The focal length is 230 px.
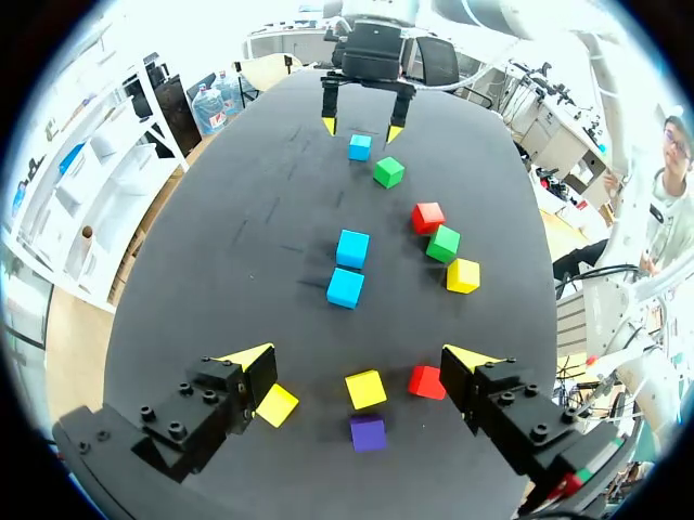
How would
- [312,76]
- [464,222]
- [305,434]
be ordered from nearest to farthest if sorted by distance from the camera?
[305,434]
[464,222]
[312,76]

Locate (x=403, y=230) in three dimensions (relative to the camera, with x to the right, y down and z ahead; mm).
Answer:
(61, -45, 292)

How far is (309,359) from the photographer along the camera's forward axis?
21.9 cm

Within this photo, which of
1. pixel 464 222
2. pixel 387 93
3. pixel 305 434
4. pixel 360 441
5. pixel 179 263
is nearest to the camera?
pixel 360 441

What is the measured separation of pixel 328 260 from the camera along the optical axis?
0.265 m

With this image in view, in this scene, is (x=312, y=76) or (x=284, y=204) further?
(x=312, y=76)

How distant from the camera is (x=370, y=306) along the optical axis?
0.248 meters

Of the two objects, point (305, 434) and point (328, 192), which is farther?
point (328, 192)

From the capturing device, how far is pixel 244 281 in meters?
0.245

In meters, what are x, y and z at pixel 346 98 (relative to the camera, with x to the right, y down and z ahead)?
(-0.026, -0.396, 0.436)

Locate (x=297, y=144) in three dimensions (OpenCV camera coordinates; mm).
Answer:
(-103, -209, 347)

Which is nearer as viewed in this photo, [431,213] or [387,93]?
[431,213]

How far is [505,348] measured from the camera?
0.777ft

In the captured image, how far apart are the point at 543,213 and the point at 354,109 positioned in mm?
1940

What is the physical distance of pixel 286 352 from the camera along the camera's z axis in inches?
8.61

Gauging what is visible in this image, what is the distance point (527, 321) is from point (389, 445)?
24.7 centimetres

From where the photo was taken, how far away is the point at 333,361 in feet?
0.723

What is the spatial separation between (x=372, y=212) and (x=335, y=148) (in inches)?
5.75

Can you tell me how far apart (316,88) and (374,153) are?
1.057ft

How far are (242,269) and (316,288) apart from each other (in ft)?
0.311

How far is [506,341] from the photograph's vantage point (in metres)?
0.241

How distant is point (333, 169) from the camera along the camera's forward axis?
32.6 cm

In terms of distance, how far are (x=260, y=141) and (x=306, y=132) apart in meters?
0.086
